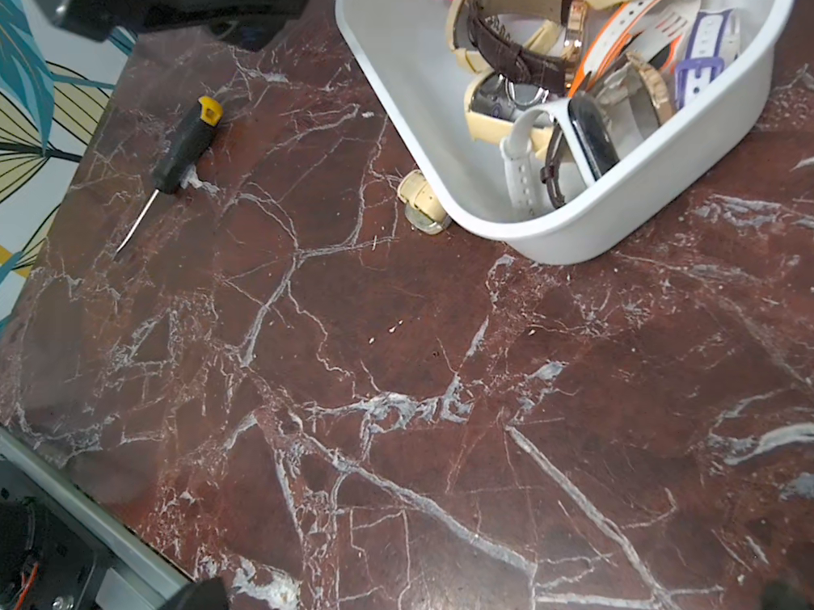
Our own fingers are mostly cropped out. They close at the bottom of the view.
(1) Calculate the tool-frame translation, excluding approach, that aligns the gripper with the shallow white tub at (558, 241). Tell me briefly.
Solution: Roughly 3.1 cm right and 0.5 cm up.
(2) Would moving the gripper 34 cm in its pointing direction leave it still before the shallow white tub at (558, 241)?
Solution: no
